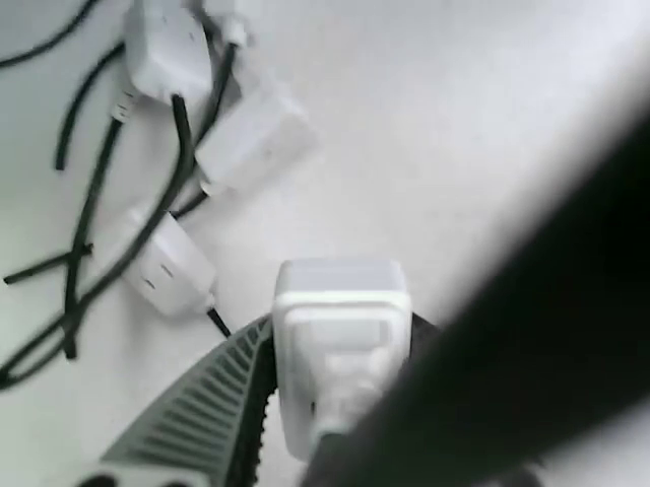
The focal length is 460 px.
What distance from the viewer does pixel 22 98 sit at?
239mm

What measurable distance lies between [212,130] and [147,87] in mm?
30

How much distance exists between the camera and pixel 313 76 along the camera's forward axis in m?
0.215

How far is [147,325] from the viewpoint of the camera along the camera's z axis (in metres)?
0.233

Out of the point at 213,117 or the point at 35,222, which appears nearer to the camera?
the point at 213,117

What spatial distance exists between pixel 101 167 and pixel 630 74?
0.244m

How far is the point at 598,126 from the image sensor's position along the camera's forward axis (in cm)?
19.6

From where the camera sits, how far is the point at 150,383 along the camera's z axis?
0.234 metres

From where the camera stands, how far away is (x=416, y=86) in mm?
207

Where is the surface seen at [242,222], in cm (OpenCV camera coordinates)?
(-4.1, -1.1, 22.3)

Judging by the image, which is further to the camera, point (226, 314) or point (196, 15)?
point (226, 314)

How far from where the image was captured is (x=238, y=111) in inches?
7.41

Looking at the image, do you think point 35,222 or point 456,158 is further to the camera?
point 35,222

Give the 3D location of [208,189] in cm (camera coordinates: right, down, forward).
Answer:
(-5.2, -2.5, 20.5)

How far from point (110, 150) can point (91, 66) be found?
0.148ft

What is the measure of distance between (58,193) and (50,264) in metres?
0.037

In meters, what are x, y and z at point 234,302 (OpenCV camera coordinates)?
(-0.045, 0.029, 0.225)

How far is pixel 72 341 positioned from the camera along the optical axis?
0.238 m

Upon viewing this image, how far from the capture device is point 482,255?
20.5cm

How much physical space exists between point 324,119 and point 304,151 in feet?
0.058

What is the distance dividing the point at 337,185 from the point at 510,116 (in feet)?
0.267
